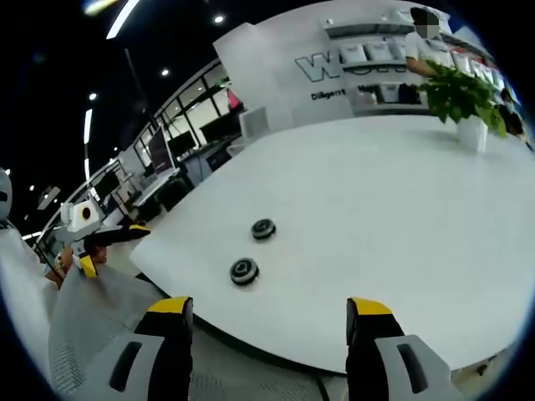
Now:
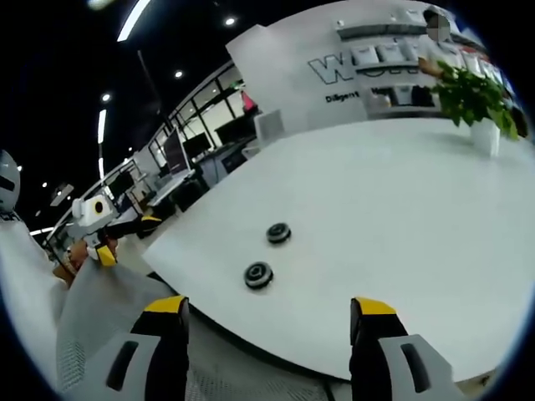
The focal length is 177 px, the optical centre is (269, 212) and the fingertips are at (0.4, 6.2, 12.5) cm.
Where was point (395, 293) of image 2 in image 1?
[384, 290]
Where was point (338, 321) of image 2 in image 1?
[328, 317]
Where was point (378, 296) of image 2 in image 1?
[372, 297]
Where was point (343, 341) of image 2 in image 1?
[335, 337]
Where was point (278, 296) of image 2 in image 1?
[264, 293]
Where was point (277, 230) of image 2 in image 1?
[262, 226]
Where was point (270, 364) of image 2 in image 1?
[260, 360]
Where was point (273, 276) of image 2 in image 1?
[259, 272]
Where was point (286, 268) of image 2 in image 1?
[271, 264]
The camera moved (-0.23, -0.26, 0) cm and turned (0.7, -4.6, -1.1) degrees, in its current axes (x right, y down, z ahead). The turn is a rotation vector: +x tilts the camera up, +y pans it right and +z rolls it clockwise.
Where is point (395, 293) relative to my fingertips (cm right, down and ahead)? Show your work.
In image 1: (384, 290)
Lens distortion: too large to triangulate
Depth ≈ 14.8 cm
Right of the camera ≈ 14.4 cm
Down from the camera ≈ 9.3 cm
Offset = (right, down, depth) - fingertips = (14.4, 9.3, 14.8) - (0.4, 6.2, 12.5) = (14.0, 3.1, 2.3) cm
Would the fingertips close on that exact spot? no
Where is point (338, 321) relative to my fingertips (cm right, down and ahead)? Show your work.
In image 1: (328, 317)
Lens distortion: too large to triangulate
Depth ≈ 15.7 cm
Right of the camera ≈ 7.5 cm
Down from the camera ≈ 11.9 cm
Offset = (right, down, depth) - fingertips = (7.5, 11.9, 15.7) - (0.4, 6.2, 12.5) = (7.1, 5.7, 3.2) cm
Would the fingertips close on that exact spot? no
